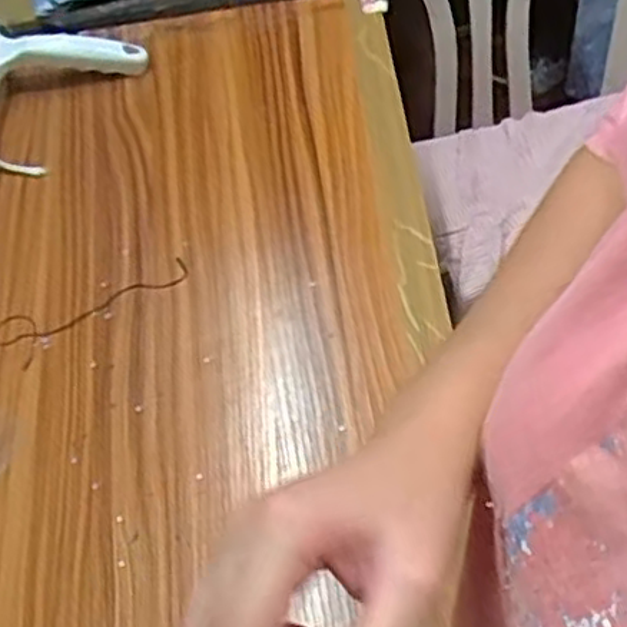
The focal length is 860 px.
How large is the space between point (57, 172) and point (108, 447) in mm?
281

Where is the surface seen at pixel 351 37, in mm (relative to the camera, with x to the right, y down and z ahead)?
(35, -249, 817)

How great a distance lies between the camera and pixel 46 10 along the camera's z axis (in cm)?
84.0

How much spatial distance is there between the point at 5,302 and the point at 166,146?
19.1 cm

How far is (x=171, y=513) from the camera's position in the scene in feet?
1.79

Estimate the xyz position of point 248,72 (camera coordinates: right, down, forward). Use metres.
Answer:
(-0.057, -0.213, 0.800)

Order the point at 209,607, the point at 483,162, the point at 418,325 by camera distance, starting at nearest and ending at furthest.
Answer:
the point at 209,607 → the point at 418,325 → the point at 483,162

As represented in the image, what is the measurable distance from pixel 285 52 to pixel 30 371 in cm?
37.7

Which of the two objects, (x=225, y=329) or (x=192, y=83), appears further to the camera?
(x=192, y=83)

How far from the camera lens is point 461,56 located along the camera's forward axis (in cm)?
118.2

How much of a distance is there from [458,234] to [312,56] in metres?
0.27

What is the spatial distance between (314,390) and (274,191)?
0.644ft

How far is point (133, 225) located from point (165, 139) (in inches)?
3.77

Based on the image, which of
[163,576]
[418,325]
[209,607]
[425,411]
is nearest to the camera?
[209,607]

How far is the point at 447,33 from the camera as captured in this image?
116.5 centimetres

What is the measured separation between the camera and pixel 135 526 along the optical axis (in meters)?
0.54

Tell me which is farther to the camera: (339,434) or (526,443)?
(339,434)

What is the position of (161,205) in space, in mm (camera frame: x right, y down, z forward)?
(-122, -85, 709)

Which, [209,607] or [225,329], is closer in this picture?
[209,607]

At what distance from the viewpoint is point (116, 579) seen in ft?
1.71

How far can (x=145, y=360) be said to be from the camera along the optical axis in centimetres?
61.9

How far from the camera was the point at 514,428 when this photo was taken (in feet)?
0.88

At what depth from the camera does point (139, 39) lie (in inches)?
32.64
